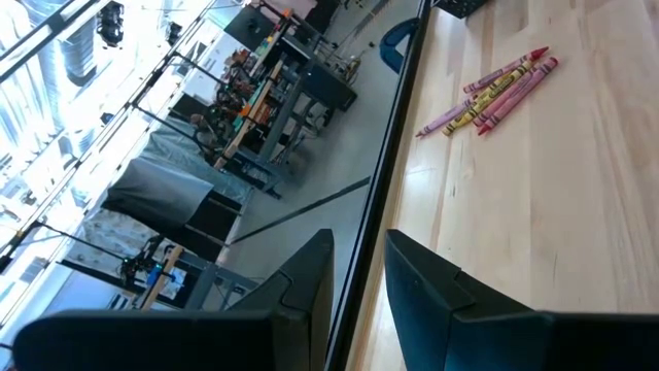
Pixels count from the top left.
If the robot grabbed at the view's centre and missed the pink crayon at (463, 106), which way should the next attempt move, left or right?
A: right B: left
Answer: A
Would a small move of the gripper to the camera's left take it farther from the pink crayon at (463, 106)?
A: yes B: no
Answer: A
